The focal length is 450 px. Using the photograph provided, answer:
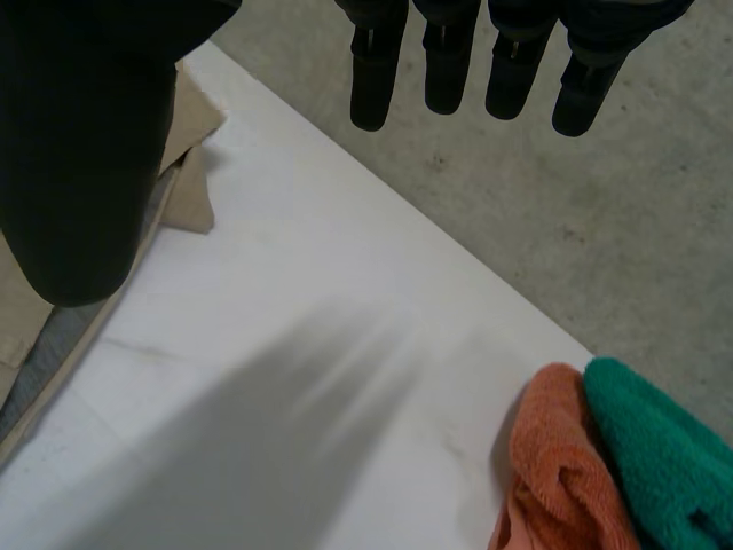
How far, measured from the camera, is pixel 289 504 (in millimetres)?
218

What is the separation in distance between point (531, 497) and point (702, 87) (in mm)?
483

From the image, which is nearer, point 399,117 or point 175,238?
point 175,238

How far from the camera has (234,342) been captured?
269 millimetres

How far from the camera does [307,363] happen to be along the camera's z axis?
290 mm

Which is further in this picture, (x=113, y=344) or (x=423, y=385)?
(x=423, y=385)

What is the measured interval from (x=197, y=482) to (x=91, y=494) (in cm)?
4.2

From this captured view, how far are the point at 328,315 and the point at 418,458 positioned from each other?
0.119m

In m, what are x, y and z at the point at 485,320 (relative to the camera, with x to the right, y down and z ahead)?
(0.134, 0.054, 0.495)

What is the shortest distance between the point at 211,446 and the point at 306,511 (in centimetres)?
5.7

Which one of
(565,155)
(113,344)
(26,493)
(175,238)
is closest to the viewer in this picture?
(26,493)

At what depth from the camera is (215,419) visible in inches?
9.00

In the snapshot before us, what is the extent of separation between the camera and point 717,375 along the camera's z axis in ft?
1.874

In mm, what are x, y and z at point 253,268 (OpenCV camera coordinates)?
(-80, -2, 331)

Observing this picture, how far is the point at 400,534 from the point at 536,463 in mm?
91

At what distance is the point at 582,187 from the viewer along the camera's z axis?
574 mm

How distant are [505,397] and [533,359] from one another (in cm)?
11.1

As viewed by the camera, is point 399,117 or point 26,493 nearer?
point 26,493

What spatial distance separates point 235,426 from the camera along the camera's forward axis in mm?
232

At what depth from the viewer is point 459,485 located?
28.6 cm

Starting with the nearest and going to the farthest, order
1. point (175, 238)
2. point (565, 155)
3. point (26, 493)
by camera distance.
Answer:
point (26, 493), point (175, 238), point (565, 155)

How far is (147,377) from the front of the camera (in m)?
0.224

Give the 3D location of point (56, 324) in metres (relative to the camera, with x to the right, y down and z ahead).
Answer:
(-0.147, 0.026, 0.215)
